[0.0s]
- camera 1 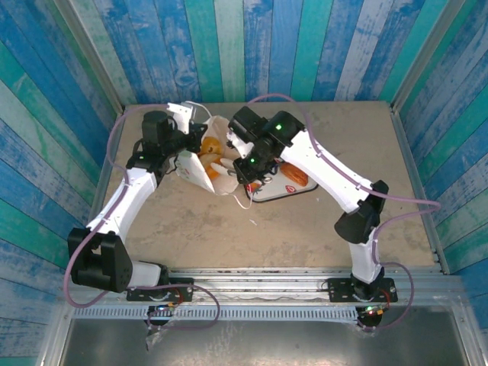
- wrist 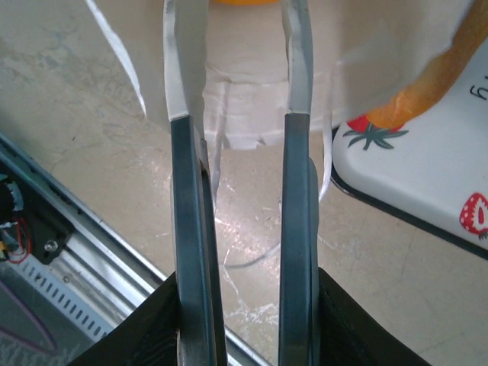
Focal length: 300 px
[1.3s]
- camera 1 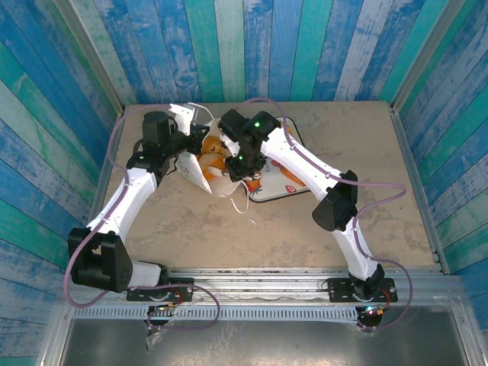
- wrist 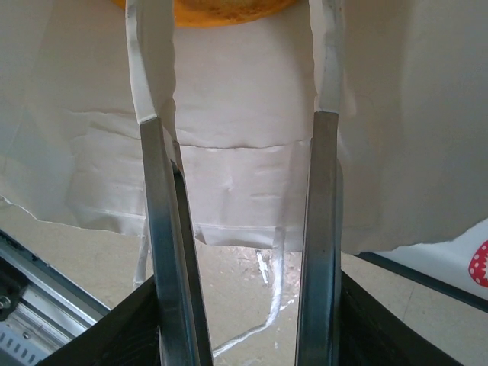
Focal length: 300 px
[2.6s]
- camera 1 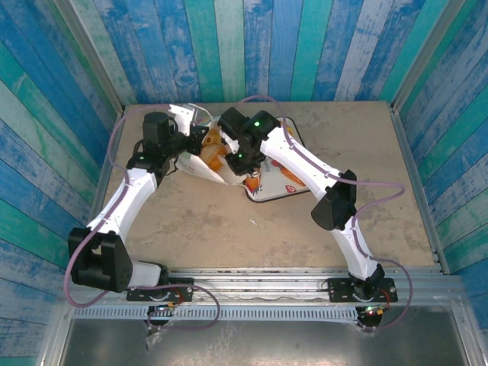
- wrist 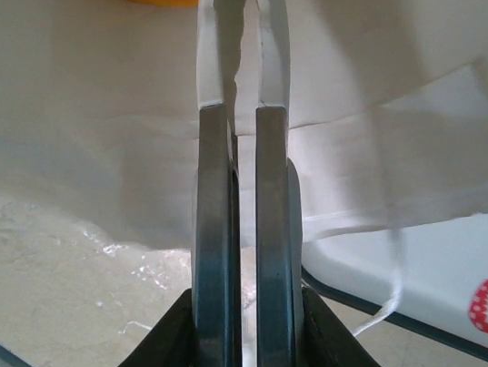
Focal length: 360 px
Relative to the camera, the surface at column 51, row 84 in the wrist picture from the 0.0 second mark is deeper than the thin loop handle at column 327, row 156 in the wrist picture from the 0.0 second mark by 6 centimeters.
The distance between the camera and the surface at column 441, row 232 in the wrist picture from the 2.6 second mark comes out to 24 centimeters.
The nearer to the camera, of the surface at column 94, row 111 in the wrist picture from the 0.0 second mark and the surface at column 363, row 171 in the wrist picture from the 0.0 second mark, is the surface at column 363, row 171 in the wrist picture from the 0.0 second mark.
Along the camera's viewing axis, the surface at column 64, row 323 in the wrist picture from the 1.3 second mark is 34 centimeters out.
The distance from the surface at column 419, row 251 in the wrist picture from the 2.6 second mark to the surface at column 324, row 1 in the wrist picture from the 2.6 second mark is 18 centimeters.
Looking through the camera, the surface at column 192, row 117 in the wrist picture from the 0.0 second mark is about 9 centimeters away.
